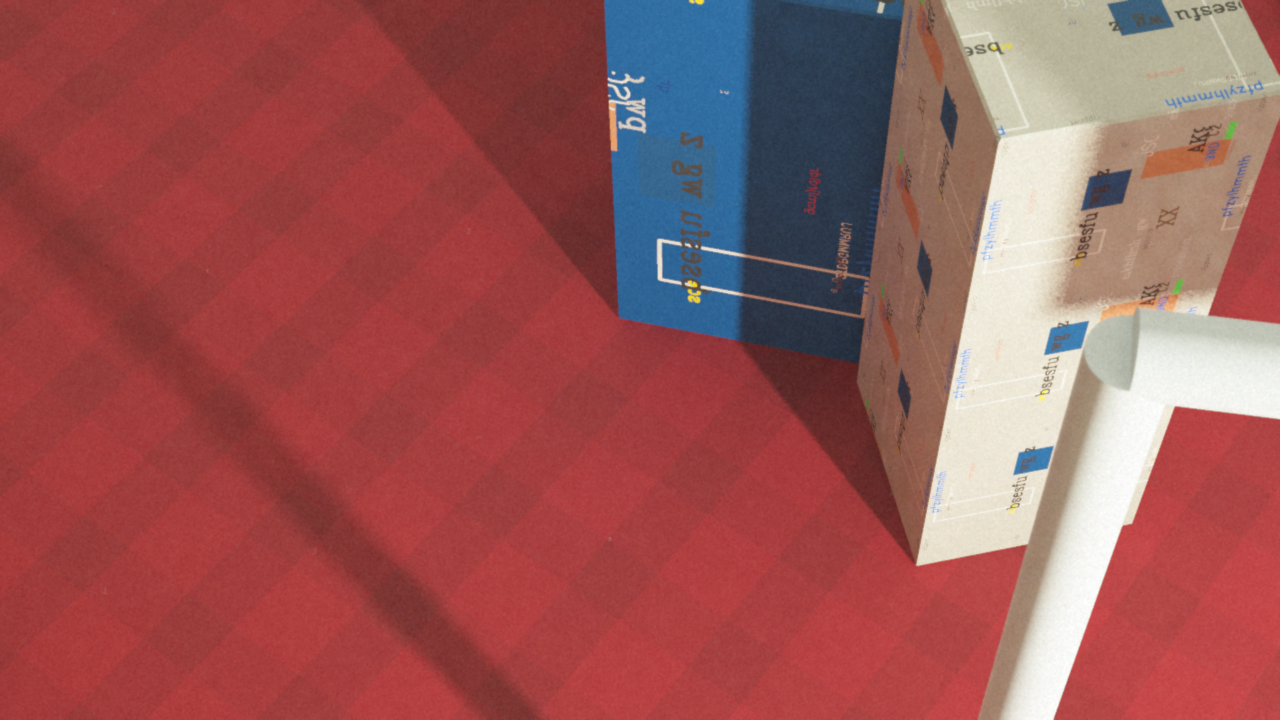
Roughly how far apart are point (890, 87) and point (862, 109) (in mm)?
13

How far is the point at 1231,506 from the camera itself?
64.7 centimetres

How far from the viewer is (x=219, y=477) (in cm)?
65.9

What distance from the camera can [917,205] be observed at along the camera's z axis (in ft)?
1.815

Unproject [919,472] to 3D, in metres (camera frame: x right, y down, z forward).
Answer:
(0.083, 0.033, 0.608)

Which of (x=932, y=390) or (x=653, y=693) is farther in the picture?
(x=653, y=693)

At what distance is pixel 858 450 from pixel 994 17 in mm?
204

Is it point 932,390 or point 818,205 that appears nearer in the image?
point 932,390

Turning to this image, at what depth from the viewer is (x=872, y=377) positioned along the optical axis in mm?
649

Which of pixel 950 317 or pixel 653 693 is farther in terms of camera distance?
pixel 653 693

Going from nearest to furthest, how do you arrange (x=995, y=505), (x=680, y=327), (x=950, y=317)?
(x=950, y=317) → (x=995, y=505) → (x=680, y=327)

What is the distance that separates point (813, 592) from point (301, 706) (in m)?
0.159

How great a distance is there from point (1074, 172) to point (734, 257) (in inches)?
7.04

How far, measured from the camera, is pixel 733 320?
67.6 centimetres

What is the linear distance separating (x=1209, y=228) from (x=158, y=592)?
33.3 centimetres

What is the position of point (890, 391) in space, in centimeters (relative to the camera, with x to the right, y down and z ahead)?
(7.7, 1.0, 62.7)

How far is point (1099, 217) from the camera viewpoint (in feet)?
1.646

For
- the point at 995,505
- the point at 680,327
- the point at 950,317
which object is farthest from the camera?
the point at 680,327

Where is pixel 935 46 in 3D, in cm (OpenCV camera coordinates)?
(7.3, -7.7, 50.7)

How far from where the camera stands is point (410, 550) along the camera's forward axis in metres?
0.643

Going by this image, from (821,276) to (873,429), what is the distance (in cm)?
5.5

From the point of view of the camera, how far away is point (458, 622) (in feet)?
2.062

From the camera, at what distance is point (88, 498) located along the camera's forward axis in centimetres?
65.6
